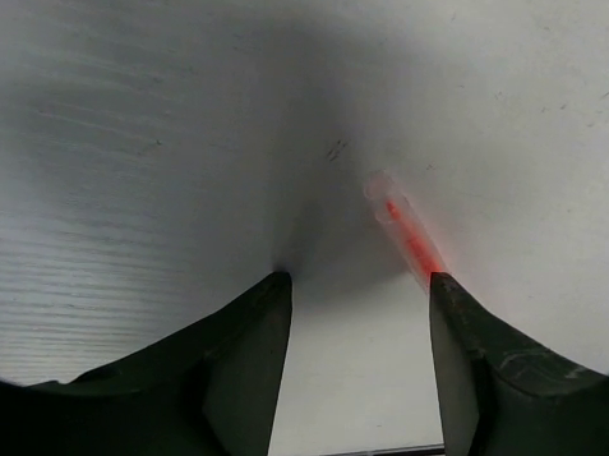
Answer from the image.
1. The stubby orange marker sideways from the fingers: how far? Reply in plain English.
My estimate is 0.011 m right.
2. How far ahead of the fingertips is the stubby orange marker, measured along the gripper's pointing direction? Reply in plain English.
0.009 m in the pointing direction.
